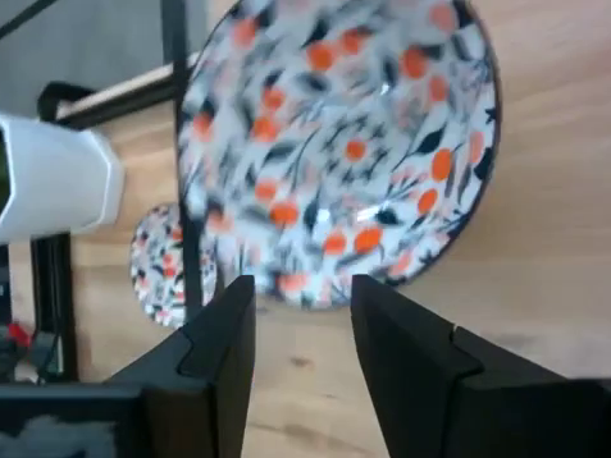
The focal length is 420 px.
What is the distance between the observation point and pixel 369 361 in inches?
3.71

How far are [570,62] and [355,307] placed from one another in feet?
0.90

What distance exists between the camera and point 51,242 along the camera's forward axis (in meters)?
0.56

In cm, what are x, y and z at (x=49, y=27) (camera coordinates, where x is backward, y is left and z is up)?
(-206.3, 134.2, 105.7)

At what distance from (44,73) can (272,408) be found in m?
2.35

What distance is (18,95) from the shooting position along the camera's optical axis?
7.202ft

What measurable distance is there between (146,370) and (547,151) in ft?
1.01

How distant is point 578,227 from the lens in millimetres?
288

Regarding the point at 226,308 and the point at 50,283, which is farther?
the point at 50,283

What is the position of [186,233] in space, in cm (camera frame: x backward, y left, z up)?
(-42.6, 12.5, -0.5)

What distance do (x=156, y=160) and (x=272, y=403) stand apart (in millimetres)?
297

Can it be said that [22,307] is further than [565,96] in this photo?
Yes

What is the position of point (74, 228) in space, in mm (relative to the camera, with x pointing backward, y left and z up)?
(-497, 288, 1)

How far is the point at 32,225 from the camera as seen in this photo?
0.43 meters

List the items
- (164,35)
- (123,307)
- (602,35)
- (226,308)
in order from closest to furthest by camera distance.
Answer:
1. (226,308)
2. (602,35)
3. (123,307)
4. (164,35)

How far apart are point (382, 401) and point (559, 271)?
25.6 cm

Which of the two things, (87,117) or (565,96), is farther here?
(87,117)

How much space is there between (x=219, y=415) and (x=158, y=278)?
39.6cm

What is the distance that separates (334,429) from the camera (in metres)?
0.37

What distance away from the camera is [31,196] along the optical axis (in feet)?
1.31

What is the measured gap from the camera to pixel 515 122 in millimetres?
301

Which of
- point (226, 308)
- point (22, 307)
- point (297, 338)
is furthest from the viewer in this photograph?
point (22, 307)

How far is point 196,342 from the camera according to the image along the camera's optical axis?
6.8cm
